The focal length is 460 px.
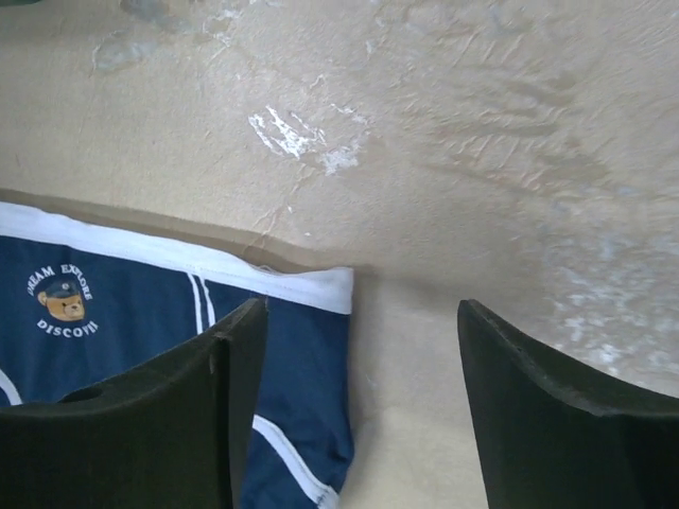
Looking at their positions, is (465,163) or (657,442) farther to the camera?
(465,163)

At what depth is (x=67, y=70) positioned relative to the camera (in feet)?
0.656

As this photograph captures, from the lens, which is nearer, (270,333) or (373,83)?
(373,83)

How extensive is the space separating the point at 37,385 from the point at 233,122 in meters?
0.182

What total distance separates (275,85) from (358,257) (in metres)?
0.071

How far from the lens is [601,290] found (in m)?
0.155

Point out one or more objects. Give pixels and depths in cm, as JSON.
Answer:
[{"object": "underwear", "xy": [120, 286], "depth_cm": 21.7}]

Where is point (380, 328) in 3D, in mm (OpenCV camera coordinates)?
(17, 30, 185)

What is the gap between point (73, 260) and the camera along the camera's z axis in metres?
0.221

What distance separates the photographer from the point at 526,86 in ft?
0.479

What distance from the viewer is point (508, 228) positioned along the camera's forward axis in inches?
6.27

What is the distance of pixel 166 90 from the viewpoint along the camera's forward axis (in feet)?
0.616

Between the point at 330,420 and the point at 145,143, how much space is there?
0.140 meters

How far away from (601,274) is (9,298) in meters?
0.269

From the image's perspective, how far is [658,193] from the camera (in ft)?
0.463

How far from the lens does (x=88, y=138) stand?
20.6 centimetres

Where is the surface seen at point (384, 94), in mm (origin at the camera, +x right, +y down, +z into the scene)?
(16, -56, 161)
